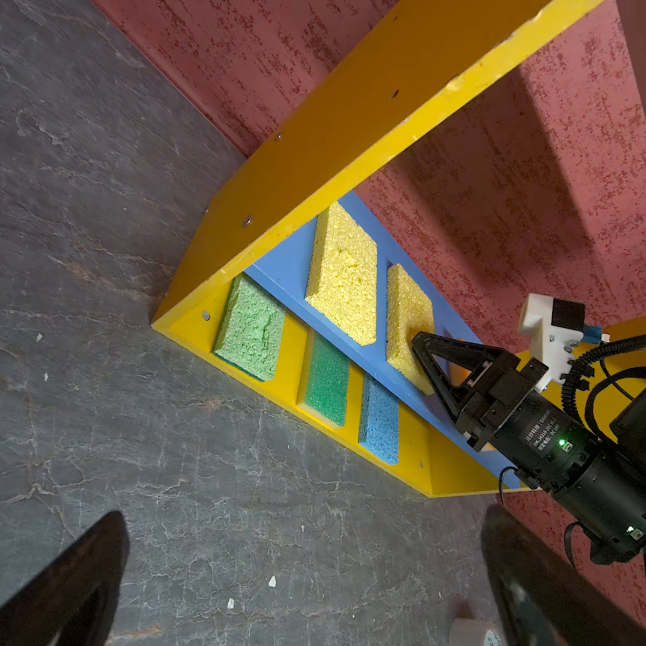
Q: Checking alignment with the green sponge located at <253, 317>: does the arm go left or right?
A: left
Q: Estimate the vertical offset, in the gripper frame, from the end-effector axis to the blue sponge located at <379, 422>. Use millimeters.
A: 266 mm down
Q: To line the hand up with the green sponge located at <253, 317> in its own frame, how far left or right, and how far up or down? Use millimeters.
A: 53 mm left / 90 mm down
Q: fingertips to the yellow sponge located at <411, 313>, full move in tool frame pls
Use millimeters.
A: 124 mm right / 88 mm down / 306 mm forward
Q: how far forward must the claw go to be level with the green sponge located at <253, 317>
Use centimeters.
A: roughly 30.1 cm
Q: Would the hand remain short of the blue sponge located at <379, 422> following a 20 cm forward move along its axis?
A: yes
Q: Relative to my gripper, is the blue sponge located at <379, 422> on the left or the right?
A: right
